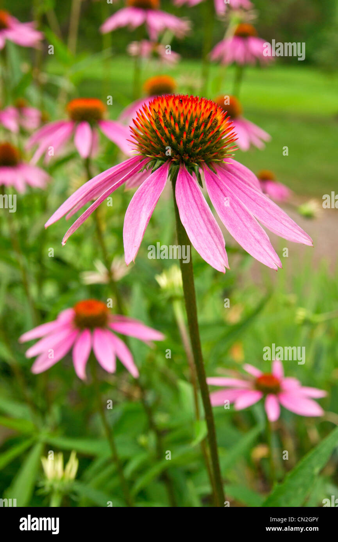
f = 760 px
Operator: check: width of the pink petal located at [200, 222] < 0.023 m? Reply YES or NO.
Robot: YES
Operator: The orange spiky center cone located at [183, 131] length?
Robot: 0.036 m
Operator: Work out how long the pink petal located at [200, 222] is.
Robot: 0.035 m
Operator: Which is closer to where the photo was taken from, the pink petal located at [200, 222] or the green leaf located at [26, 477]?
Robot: the pink petal
